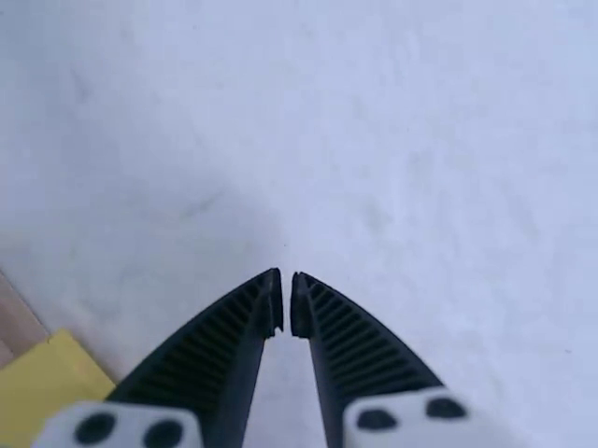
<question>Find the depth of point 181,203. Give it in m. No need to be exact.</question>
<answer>0.15</answer>
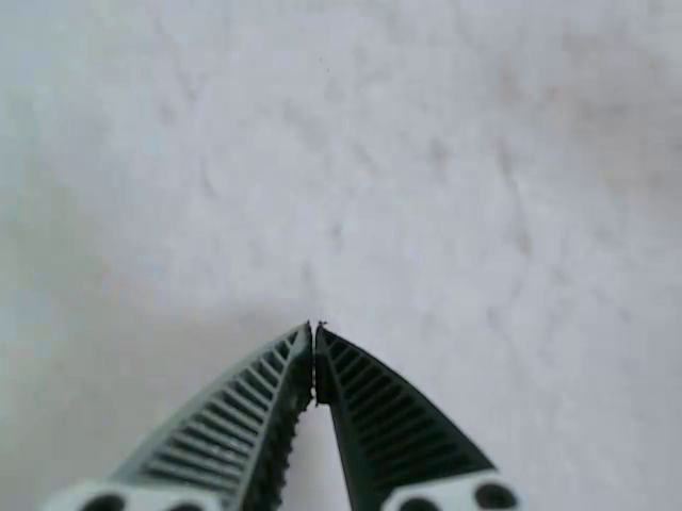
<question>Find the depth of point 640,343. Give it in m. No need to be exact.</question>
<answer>0.13</answer>
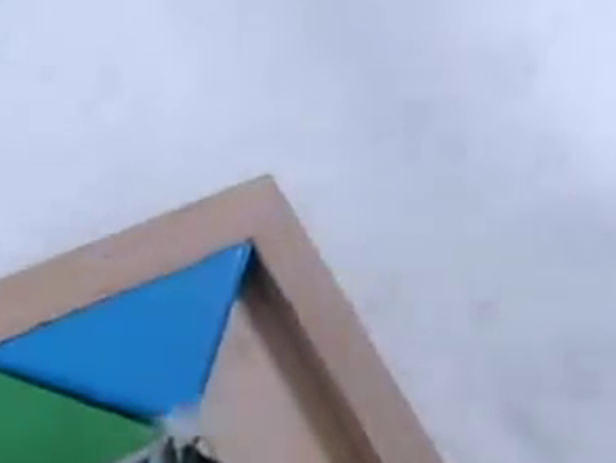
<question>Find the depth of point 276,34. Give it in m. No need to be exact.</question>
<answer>0.19</answer>
